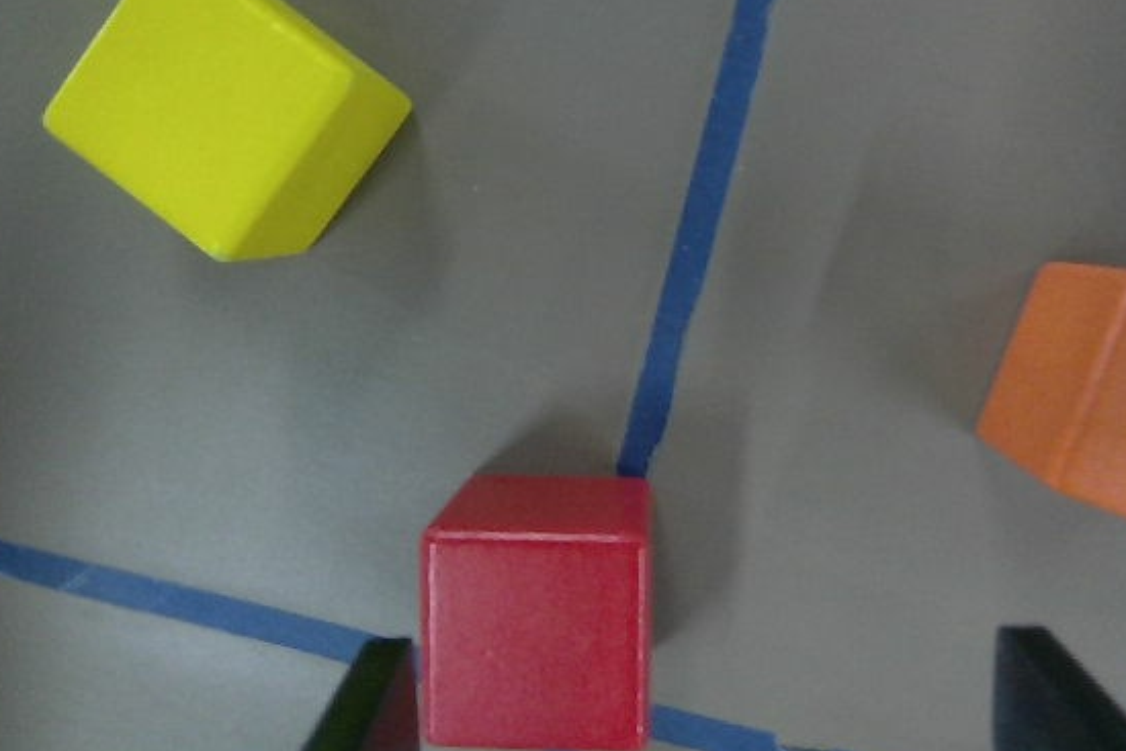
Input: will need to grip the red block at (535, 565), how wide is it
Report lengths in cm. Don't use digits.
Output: five centimetres
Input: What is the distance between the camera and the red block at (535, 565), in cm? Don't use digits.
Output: twenty centimetres
